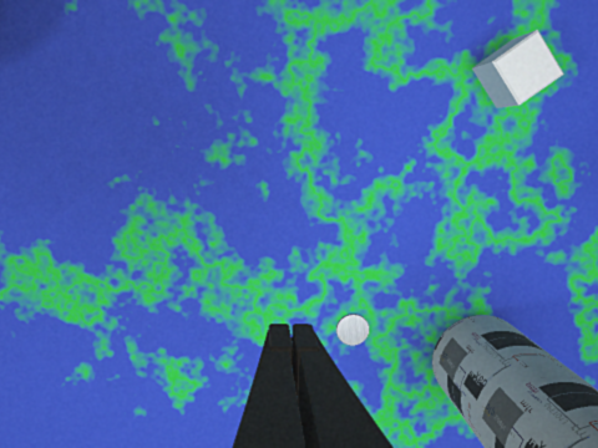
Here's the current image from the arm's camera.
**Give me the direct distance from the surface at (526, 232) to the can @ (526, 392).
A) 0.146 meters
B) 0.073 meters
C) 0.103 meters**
C) 0.103 meters

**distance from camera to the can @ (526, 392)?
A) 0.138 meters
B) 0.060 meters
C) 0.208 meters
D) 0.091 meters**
C) 0.208 meters

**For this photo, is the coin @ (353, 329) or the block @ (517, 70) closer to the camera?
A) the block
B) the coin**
A) the block

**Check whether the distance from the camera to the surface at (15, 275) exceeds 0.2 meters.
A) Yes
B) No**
A) Yes

